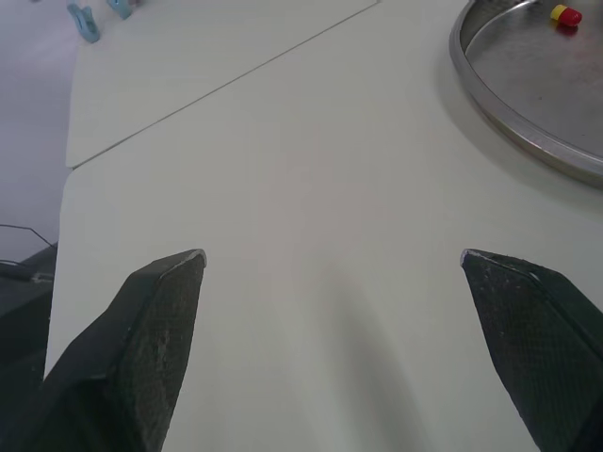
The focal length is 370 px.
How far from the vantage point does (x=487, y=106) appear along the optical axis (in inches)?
7.46

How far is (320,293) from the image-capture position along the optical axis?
182 millimetres

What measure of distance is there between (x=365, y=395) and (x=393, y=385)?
12 mm

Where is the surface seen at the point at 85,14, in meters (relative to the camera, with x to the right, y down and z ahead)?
(-0.267, -0.259, 0.444)

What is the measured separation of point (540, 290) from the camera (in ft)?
0.229

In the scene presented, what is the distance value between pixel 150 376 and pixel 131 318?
11 mm

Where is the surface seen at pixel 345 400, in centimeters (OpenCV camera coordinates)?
(1.7, 7.3, 15.4)

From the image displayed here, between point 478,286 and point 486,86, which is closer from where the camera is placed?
point 478,286

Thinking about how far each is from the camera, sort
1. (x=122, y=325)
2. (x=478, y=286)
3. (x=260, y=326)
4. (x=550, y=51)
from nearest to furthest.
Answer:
(x=122, y=325) → (x=478, y=286) → (x=260, y=326) → (x=550, y=51)

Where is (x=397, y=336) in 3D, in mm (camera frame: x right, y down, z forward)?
(40, 48, 160)

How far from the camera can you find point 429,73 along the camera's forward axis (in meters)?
0.235

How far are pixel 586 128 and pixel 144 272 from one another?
210 mm

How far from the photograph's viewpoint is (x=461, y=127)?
0.205 m

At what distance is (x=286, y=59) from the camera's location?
1.003 feet

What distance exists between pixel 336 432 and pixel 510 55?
22.9cm

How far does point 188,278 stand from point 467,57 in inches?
8.63

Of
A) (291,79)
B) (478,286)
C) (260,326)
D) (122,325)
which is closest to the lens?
(122,325)

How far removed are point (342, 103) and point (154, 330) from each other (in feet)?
0.715

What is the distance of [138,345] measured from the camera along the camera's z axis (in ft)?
0.199

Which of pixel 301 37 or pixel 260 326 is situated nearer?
pixel 260 326

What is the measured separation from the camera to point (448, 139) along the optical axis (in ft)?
0.668

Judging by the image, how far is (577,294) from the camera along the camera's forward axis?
0.223ft

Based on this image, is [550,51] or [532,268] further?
[550,51]
